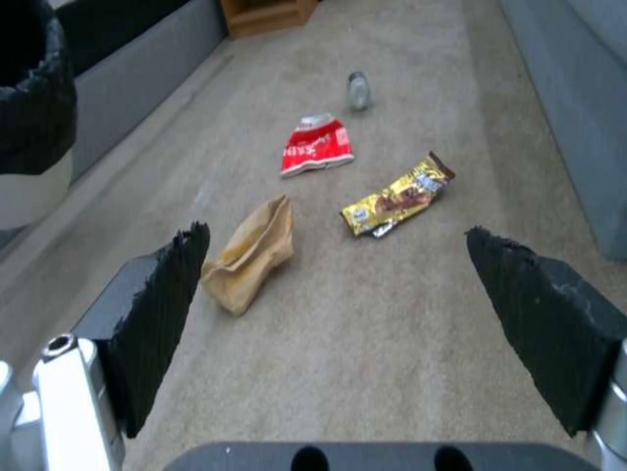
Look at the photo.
(1) From where the camera is, is the surface at (594, 153) the more distant one compared to the surface at (296, 48)? (yes/no)
Solution: no
(2) What's the depth of the surface at (404, 418) in this frame?
Solution: about 37 cm
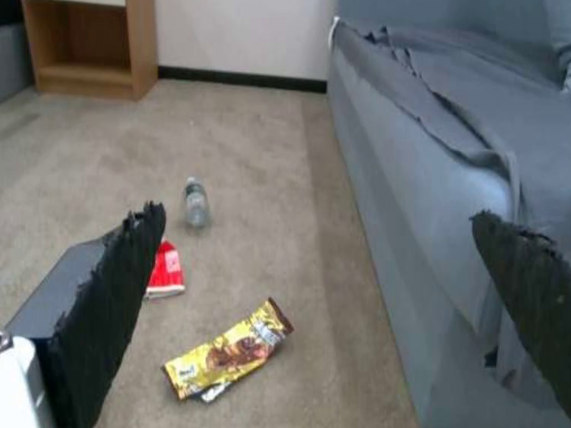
(3) From where the camera is, is the surface at (335, 255) the more distant one compared to the surface at (240, 407)? (yes/no)
Solution: yes
(4) What's the depth of the surface at (193, 253) in this frame?
Solution: about 79 cm
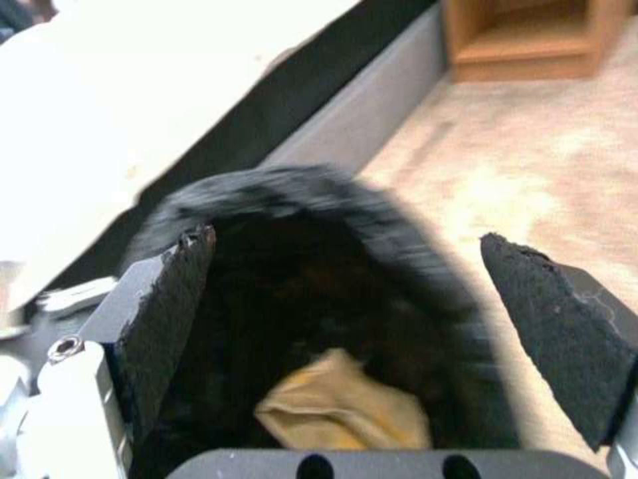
(5) From where the camera is, is the surface at (43, 136) the more distant one compared to the surface at (169, 44)? (yes/no)
Solution: no
(6) What's the depth of the surface at (166, 92) in this frame?
Solution: about 60 cm
